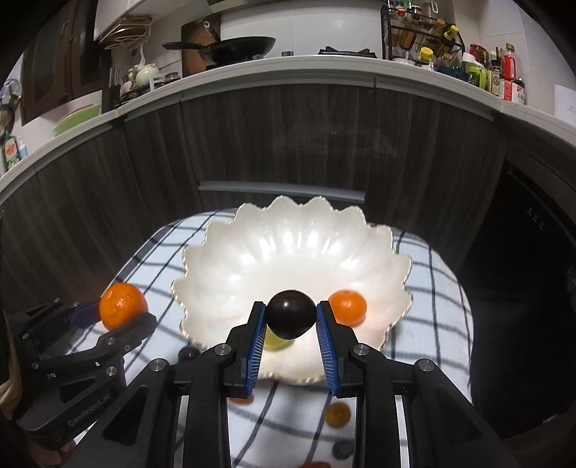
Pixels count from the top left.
Of the surface at 201,165 and the surface at 367,149, the lower depth value goes to the surface at 367,149.
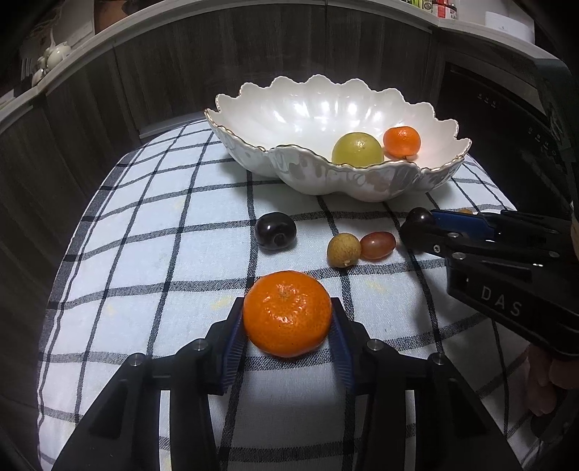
Of the surface at 139,313 and the surface at 180,230, the lower depth value goes to the surface at 139,313.
